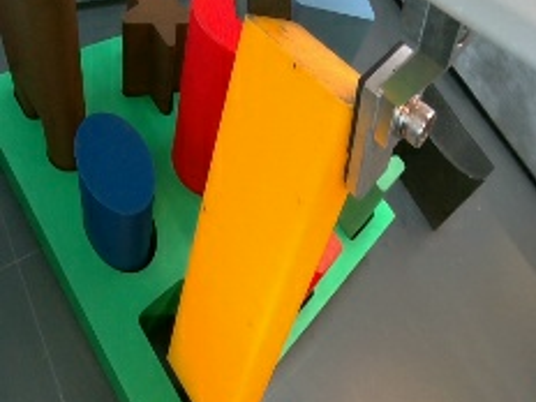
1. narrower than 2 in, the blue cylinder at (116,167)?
yep
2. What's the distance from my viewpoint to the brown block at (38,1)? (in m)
0.167 m
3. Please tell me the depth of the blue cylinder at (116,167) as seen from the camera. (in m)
0.193 m
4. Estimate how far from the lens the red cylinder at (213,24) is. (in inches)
7.7 in
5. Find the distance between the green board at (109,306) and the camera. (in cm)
21.1 cm
